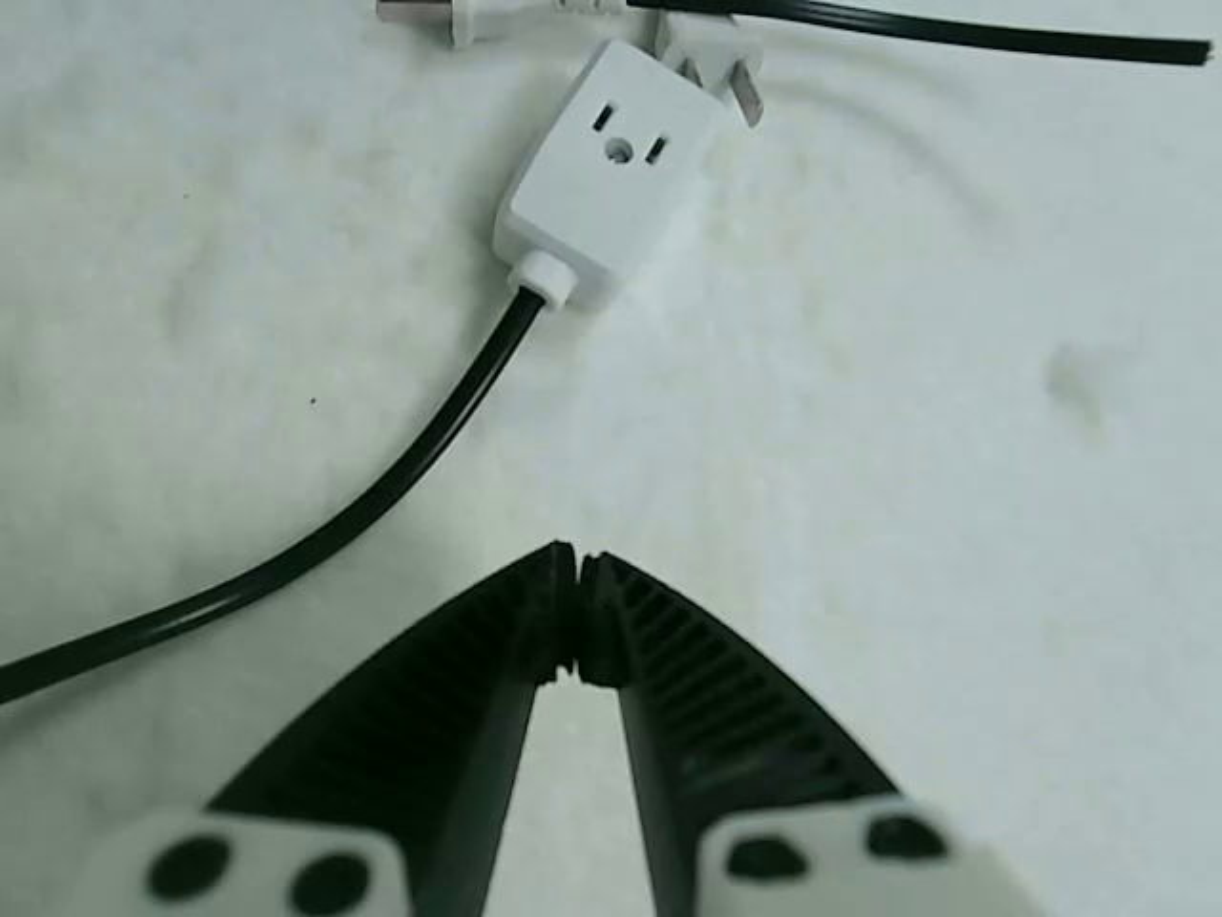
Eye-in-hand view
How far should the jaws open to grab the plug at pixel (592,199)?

I'd estimate 2.7cm.

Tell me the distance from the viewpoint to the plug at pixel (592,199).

Depth: 16.0cm.

